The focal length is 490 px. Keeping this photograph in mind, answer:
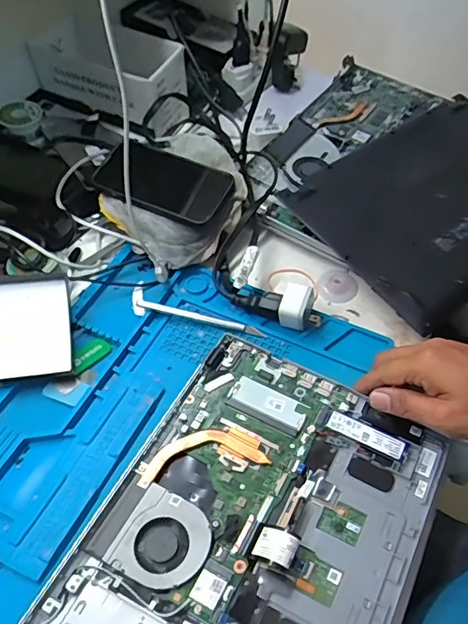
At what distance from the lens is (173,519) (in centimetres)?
37.6

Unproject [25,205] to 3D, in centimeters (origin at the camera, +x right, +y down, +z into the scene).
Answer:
(-22.5, -11.2, 56.3)

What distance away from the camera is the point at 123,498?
387 mm

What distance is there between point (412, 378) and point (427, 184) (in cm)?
31.0

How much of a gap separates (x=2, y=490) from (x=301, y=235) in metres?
0.395

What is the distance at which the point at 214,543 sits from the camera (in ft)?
1.196

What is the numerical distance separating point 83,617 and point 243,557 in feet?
0.404

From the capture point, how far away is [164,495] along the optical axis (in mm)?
386

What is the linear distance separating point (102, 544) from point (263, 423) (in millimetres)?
164

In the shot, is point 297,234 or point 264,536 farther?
point 297,234

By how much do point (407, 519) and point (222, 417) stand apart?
0.181m

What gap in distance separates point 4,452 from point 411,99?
0.695 metres

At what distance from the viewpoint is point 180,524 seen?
37.4cm

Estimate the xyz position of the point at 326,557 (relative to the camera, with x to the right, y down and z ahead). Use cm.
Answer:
(7.3, 19.5, 36.1)

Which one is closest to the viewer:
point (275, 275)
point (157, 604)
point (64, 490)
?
point (157, 604)

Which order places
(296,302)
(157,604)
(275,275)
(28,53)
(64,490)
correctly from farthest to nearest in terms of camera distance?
(28,53)
(275,275)
(296,302)
(64,490)
(157,604)

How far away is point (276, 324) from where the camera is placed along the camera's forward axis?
1.674ft

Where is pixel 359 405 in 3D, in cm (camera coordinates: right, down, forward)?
(11.7, 8.8, 44.0)

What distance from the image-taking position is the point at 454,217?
1.885ft

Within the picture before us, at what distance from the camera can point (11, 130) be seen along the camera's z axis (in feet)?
2.184

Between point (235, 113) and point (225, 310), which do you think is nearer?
point (225, 310)

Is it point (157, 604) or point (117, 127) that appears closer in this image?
point (157, 604)

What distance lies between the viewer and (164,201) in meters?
0.548
